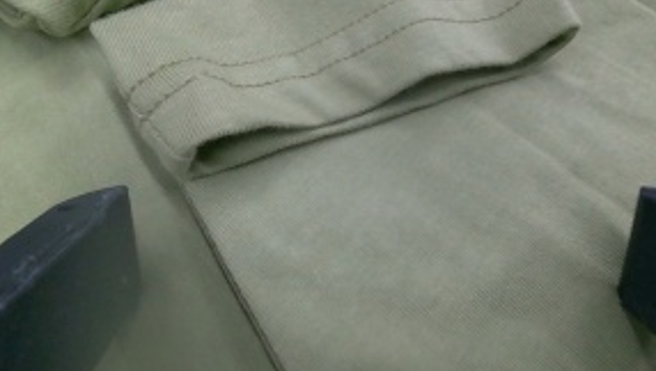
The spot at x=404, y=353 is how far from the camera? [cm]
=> Somewhere near 8.9 centimeters.
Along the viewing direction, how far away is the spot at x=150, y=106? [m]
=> Around 0.104 meters.
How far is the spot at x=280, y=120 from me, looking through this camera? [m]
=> That's 0.108 meters.
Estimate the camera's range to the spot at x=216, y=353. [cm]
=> 9.0 centimeters from the camera.
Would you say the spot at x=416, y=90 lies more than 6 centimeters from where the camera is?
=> Yes
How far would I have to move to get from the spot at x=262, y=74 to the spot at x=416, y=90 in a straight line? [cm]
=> roughly 3.5 centimeters
